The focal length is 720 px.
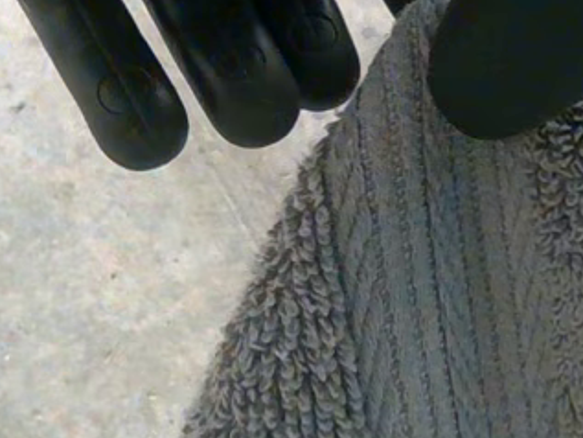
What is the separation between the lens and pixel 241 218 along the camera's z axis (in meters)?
0.694

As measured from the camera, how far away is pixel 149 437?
2.169 ft

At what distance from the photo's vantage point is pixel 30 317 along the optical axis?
640 millimetres

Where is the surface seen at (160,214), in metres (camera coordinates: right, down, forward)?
(-0.119, -0.006, 0.675)

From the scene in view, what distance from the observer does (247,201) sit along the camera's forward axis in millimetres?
696

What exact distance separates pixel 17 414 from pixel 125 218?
0.185m

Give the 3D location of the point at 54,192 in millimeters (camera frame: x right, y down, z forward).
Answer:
(-209, -25, 651)

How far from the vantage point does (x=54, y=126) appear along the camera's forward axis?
65.3cm

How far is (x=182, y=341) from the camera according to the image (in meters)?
0.673

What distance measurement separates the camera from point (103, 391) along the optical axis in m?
0.653

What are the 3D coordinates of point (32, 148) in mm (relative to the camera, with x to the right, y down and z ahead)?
(-228, -64, 648)

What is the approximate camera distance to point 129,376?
660 millimetres

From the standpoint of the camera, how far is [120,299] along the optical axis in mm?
661
